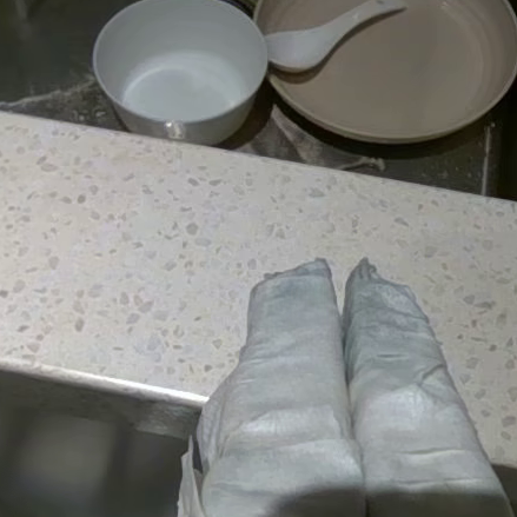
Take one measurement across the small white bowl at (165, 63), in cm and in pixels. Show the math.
True span ≈ 12.4 cm
Edge pixels: (93, 51), (263, 80)
Span in pixels = √((263 - 93)² + (80 - 51)²) = 172 px
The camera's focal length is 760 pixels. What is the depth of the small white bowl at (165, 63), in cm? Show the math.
Distance from the camera = focal length · true span / span in pixels = 760 · 12.4 / 172 = 54.8 cm
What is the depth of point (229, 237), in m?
0.270
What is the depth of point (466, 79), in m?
0.576
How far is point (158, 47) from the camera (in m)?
0.570
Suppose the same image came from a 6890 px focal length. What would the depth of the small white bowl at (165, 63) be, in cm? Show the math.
Distance from the camera = focal length · true span / span in pixels = 6890 · 12.4 / 172 = 496.7 cm
